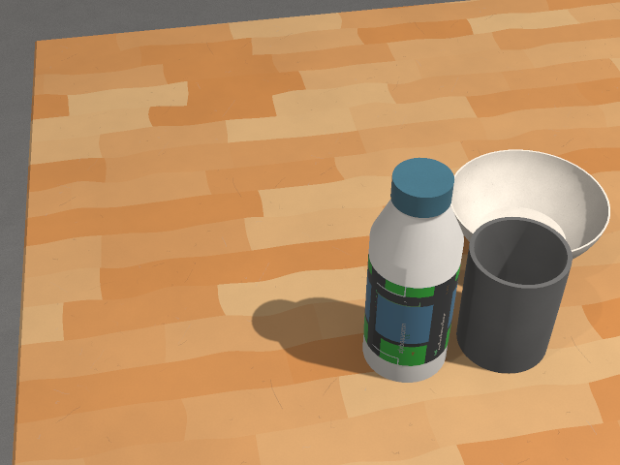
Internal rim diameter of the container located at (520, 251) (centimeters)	4.9
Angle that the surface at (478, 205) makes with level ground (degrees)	49
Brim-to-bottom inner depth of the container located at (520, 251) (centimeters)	6.8
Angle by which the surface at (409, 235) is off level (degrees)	67
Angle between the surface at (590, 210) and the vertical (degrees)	31
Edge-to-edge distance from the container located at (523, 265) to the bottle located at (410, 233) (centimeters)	0.7
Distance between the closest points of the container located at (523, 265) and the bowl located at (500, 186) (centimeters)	0.5
